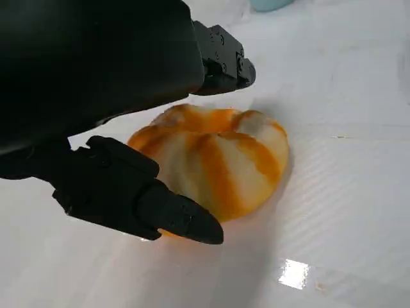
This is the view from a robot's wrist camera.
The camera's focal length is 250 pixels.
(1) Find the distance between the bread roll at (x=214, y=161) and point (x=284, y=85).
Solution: 12.5 cm
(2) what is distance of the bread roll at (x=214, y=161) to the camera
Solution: 13.3 cm
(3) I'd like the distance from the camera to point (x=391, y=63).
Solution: 18.9 cm
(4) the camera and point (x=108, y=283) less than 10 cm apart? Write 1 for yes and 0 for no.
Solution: 0
